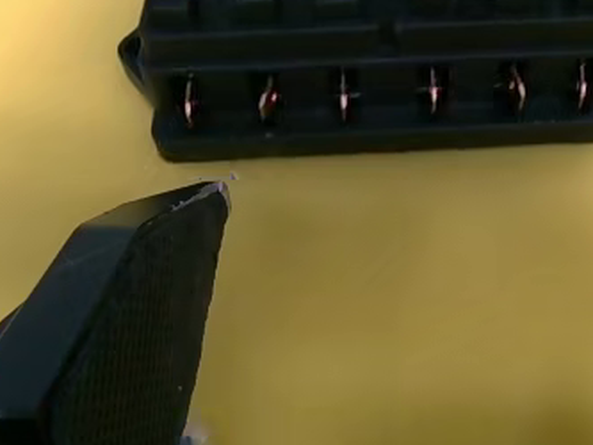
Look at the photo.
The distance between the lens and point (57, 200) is 14.6cm.
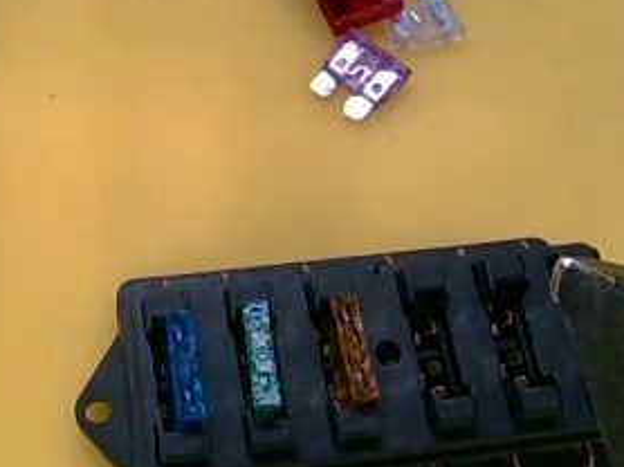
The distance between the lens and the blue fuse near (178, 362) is 15.2cm.
